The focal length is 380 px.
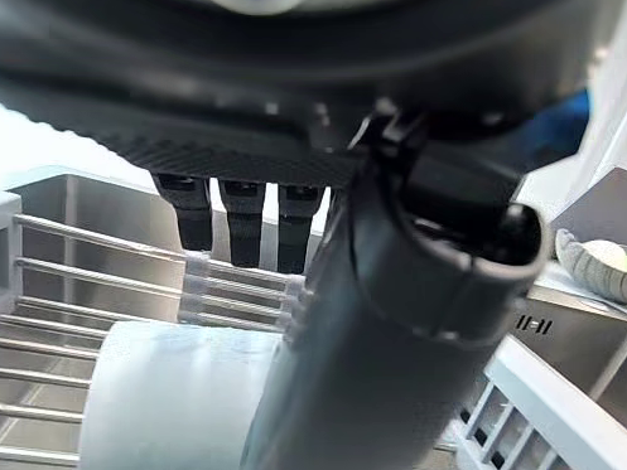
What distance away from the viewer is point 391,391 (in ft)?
0.206

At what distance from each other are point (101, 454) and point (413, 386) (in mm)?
121

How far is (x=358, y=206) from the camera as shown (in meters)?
0.058

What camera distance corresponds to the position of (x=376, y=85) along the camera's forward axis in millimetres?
53

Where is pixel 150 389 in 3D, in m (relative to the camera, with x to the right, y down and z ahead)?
(-0.060, 0.057, 0.136)

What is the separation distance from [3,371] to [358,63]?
0.838 ft

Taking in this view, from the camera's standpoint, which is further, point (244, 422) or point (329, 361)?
point (244, 422)

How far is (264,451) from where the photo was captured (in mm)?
77

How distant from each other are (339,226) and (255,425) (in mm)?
52

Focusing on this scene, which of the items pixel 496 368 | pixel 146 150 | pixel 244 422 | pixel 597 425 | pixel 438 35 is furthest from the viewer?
pixel 496 368

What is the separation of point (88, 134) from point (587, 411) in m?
0.269

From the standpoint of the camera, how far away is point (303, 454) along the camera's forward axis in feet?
0.232

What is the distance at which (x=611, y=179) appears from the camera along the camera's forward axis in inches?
28.29

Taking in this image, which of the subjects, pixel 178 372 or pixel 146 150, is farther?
pixel 178 372

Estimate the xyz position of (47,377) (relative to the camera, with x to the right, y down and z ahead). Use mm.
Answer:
(-151, 81, 210)

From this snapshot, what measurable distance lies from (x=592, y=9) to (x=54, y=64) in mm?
67

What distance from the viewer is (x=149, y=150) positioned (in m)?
0.070

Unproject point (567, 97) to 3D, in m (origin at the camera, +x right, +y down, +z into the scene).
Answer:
(0.032, -0.017, 0.051)

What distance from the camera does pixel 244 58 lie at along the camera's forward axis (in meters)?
0.054

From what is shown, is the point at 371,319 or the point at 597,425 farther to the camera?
the point at 597,425

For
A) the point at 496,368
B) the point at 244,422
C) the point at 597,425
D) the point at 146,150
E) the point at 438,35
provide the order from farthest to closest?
the point at 496,368 → the point at 597,425 → the point at 244,422 → the point at 146,150 → the point at 438,35

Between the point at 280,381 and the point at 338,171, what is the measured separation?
0.137 feet

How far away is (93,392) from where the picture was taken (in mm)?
132
